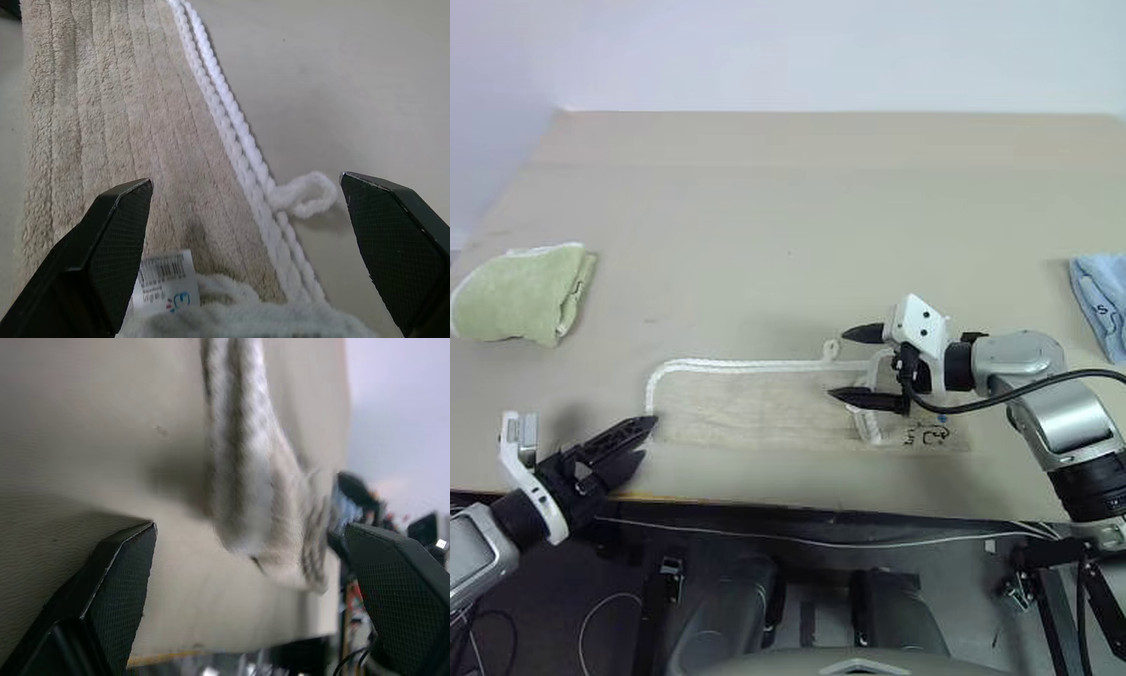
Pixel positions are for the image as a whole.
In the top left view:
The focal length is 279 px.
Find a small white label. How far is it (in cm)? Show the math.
Pixel: (166, 280)
Edge pixels: (153, 257), (165, 312)
Span in pixels = sqrt((165 - 153)^2 + (312 - 257)^2) = 56 px
Real span: about 2.0 cm
Depth = focal length * real span / span in pixels = 279 * 2.0 / 56 = 10.0 cm
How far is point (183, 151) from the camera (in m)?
0.148
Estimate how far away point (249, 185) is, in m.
0.138
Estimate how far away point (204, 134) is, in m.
0.157
